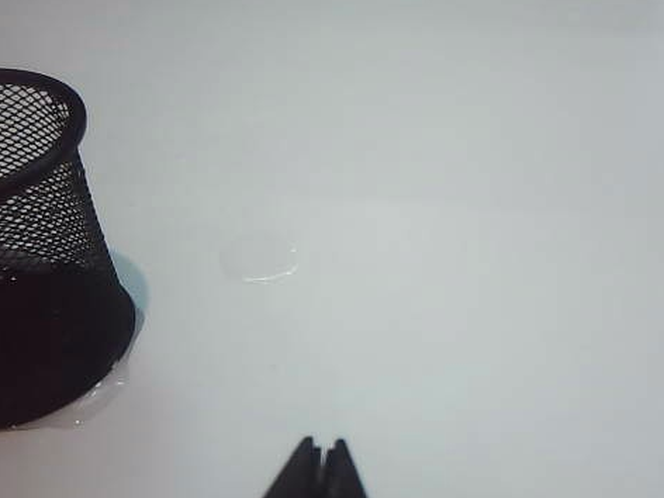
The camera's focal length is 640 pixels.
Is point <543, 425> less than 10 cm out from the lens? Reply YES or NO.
NO
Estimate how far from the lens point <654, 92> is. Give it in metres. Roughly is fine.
0.43 m
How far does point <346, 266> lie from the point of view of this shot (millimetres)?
304 mm
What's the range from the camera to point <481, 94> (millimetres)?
432 mm
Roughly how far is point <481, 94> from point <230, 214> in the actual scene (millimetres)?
204 mm
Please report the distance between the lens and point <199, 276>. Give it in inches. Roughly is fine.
12 in
